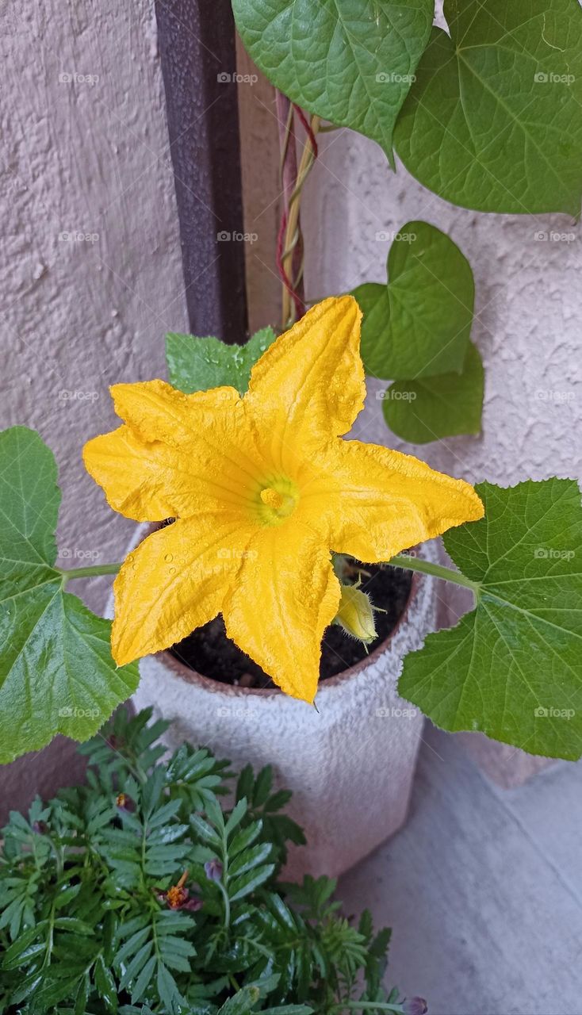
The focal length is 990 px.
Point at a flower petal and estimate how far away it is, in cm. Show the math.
Location: (188, 448)
Edge pixels: (86, 452), (259, 452)
Apparent span = 259 - 86 = 173 px
Physical span ≈ 7.2 cm
Distance from the camera = focal length × physical span / apparent span = 990 × 7.2 / 173 = 41.2 cm
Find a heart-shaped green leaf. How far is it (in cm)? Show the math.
Location: (418, 307)
Edge pixels: (403, 377), (434, 227)
Apparent span = √((434 - 403)² + (377 - 227)²) = 153 px
Physical span ≈ 8.2 cm
Distance from the camera = focal length × physical span / apparent span = 990 × 8.2 / 153 = 53.1 cm
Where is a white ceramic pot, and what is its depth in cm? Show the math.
Location: (311, 742)
Edge pixels: (137, 693), (415, 764)
Apparent span = √((415 - 137)² + (764 - 693)²) = 287 px
Physical span ≈ 15.5 cm
Distance from the camera = focal length × physical span / apparent span = 990 × 15.5 / 287 = 53.5 cm
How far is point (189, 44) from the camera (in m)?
0.52
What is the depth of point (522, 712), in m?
0.45
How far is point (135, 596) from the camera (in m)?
0.40
